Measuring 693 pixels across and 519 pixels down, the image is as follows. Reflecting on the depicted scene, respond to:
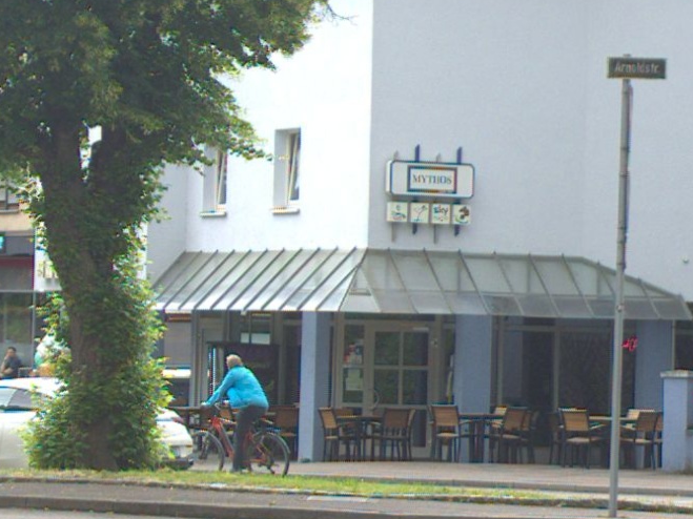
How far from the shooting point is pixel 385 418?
57.7 m

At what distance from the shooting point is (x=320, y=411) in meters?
59.3

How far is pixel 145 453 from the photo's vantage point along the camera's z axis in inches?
1526

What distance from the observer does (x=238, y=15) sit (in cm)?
3967

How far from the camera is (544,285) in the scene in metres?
57.6

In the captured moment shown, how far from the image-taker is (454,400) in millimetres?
61045

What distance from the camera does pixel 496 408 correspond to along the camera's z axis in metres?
57.3
